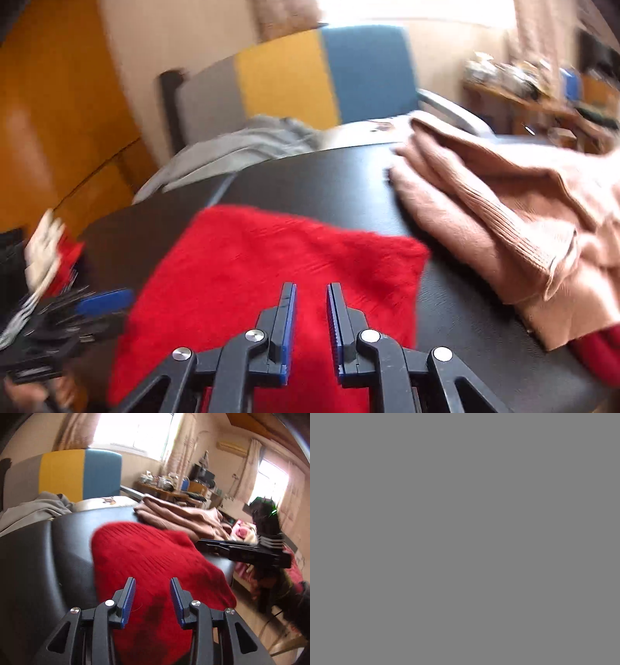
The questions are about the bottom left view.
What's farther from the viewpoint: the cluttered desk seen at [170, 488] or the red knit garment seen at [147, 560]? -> the cluttered desk
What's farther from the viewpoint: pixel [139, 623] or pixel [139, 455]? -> pixel [139, 455]
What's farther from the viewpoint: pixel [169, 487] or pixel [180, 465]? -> pixel [180, 465]
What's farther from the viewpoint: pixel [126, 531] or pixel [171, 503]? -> pixel [171, 503]
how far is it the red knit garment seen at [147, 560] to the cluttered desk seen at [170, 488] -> ~1211 mm
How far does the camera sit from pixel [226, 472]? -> ~2026 mm
